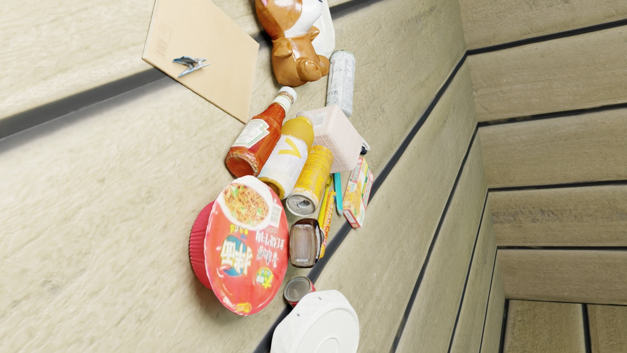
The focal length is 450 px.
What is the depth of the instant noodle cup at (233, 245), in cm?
65.0
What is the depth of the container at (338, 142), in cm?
90.4
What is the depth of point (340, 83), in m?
0.971
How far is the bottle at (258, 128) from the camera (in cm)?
74.3
